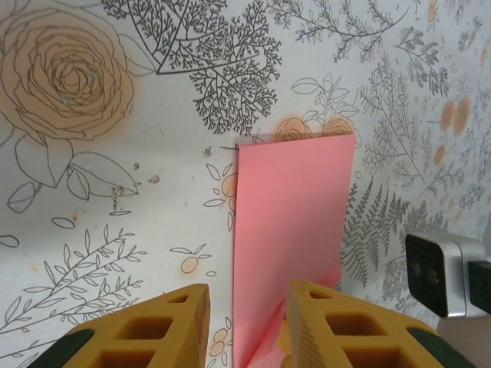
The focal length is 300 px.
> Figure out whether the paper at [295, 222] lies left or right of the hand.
For the paper at [295, 222], it's right.
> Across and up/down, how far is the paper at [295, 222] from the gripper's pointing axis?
The gripper should go 29 mm to the right and 26 mm down.
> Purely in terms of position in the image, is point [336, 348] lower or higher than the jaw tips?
Point [336, 348] is lower in the image.
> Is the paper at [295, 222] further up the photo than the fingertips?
Yes.
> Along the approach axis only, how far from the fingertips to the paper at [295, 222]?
I'd say 84 mm.
